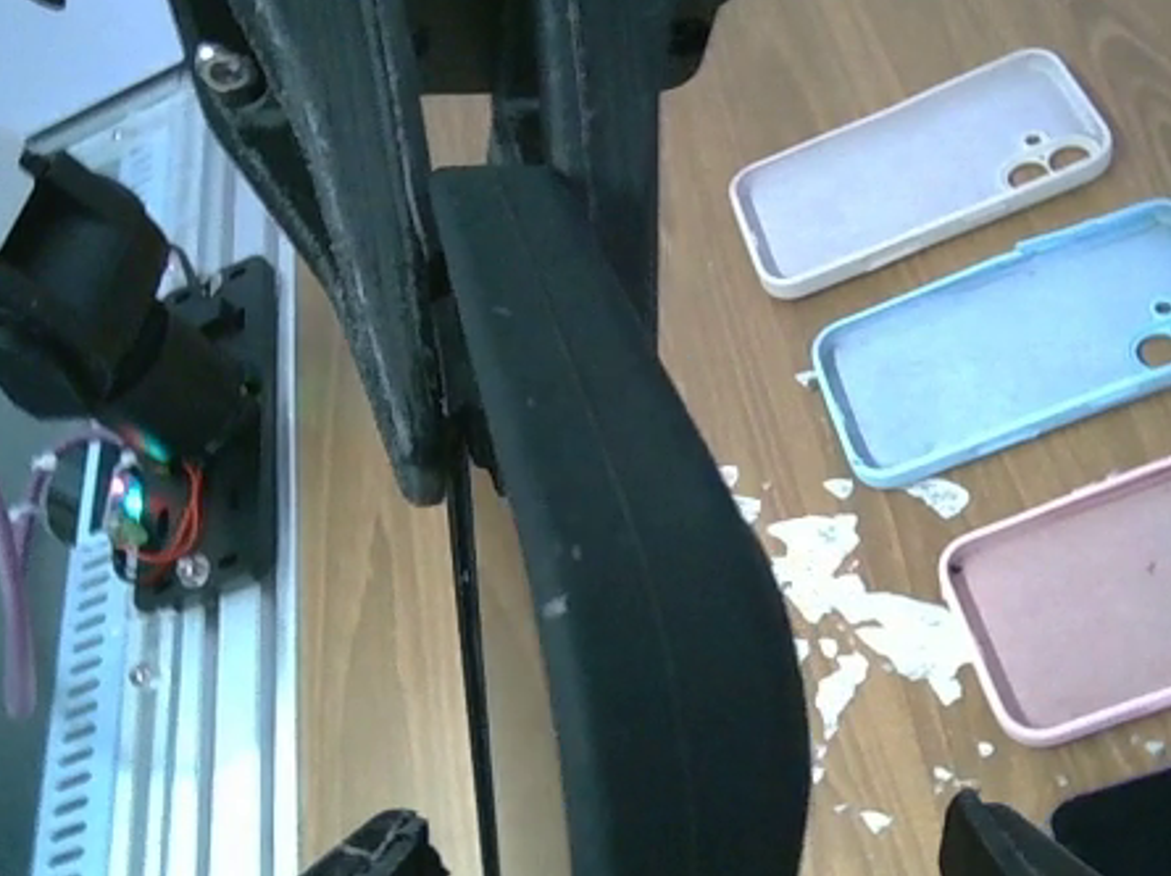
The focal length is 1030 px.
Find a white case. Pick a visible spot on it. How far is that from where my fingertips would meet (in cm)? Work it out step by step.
Where the fingertips would meet: at (696, 865), depth ≈ 9.6 cm
White case: at (1006, 138), depth ≈ 43.2 cm
Forward = object depth - fingertip depth = 43.2 - 9.6 = 33.6 cm
Right of the fingertips ≈ 13.2 cm
Down from the fingertips ≈ -19.0 cm
Straight-line distance = sqrt(forward^2 + right^2 + down^2) = sqrt(33.6^2 + 13.2^2 + (-19.0)^2) = 40.8 cm
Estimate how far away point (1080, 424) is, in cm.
36.9
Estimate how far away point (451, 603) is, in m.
0.421
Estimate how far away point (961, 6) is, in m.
0.480
